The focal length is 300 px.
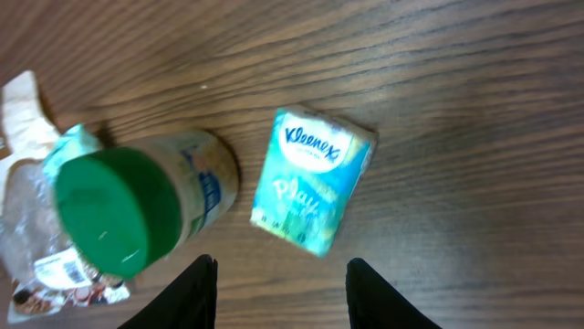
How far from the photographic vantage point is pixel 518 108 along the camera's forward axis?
0.445 feet

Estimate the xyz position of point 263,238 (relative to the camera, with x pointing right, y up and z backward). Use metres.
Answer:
(-0.019, -0.055, -0.215)

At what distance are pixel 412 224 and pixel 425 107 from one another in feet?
0.218

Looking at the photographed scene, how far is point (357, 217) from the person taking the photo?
7.15 inches

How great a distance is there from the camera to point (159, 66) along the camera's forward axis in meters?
0.209

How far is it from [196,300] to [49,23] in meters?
0.284

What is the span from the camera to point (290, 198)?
16.1cm

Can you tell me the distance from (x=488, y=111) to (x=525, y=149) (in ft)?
0.080

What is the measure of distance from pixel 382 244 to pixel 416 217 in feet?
0.090

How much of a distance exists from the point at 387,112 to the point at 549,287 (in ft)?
0.402

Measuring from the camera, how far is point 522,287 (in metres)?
0.156

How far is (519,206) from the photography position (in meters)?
0.146

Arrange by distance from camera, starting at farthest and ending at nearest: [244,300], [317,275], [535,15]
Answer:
[244,300]
[317,275]
[535,15]

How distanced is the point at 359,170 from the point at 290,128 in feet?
0.133

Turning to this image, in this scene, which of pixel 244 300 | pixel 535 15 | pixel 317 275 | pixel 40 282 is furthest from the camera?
pixel 40 282

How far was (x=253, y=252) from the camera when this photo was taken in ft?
0.728

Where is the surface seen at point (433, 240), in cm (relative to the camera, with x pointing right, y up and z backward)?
(8.2, -4.4, -16.7)

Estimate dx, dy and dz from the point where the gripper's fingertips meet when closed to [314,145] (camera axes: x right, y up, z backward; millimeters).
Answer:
(13, 43, -54)

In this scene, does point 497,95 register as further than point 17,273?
No

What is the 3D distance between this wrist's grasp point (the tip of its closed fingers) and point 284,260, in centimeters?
12.2

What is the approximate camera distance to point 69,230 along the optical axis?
0.157 metres

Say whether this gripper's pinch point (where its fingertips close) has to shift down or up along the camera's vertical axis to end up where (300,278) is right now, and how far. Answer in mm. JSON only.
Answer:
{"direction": "down", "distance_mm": 47}

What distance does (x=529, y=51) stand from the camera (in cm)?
12.9

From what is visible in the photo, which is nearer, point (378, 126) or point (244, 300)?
point (378, 126)

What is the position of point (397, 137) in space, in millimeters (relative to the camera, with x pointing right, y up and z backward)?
(58, 14, -160)

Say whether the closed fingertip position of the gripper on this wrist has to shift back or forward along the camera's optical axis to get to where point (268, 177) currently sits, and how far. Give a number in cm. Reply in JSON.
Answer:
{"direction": "forward", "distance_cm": 6.9}

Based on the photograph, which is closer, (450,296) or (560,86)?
(560,86)
